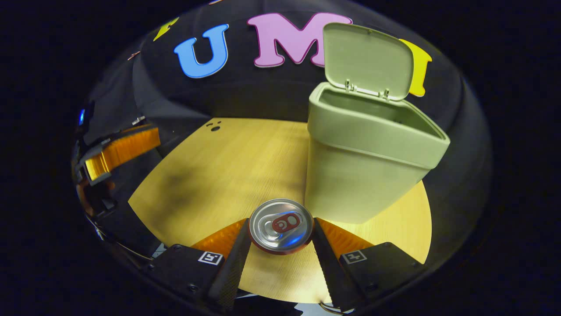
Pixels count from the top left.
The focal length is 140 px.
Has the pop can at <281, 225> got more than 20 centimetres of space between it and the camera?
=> no
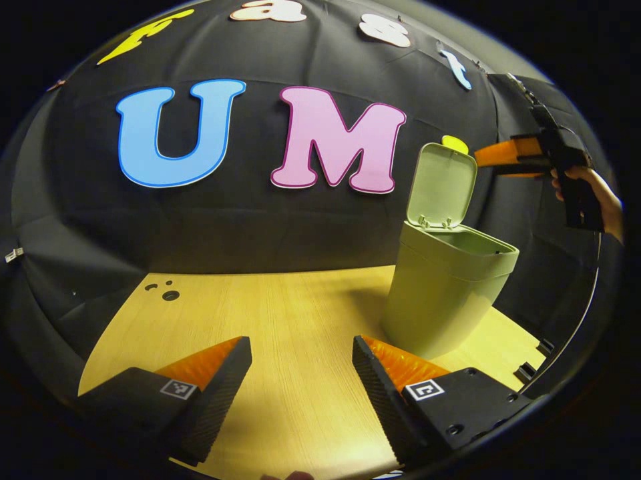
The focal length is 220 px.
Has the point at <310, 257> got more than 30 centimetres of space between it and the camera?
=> yes
